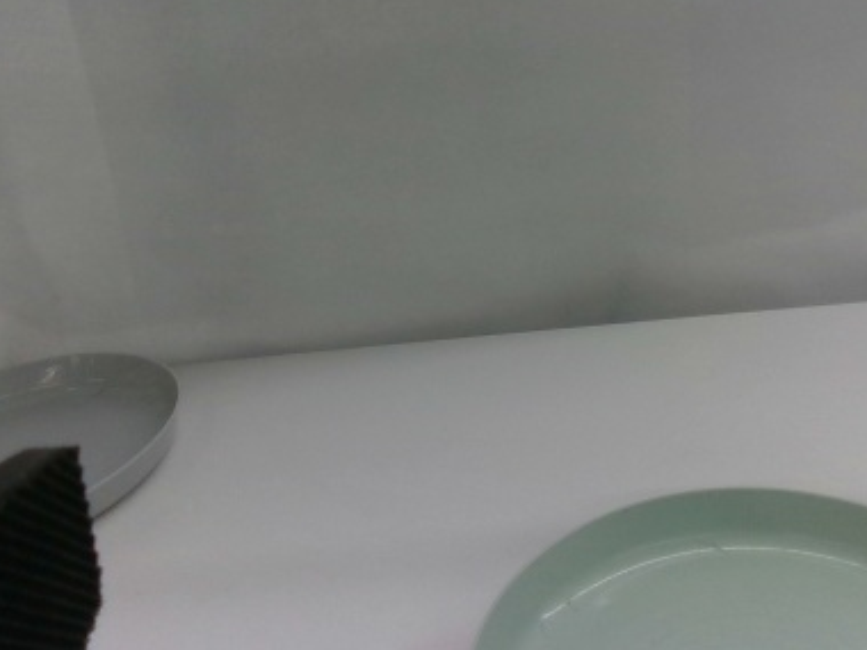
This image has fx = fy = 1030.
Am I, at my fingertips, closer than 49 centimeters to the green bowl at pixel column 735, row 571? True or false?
True
